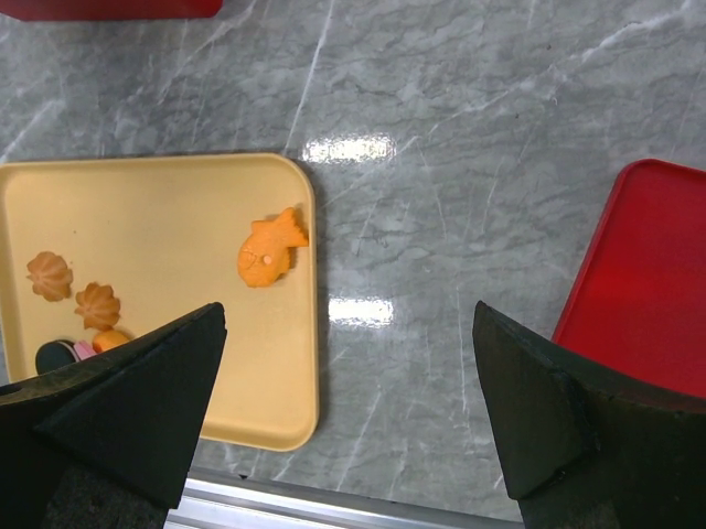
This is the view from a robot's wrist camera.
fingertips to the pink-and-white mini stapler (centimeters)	not found
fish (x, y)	<270, 248>
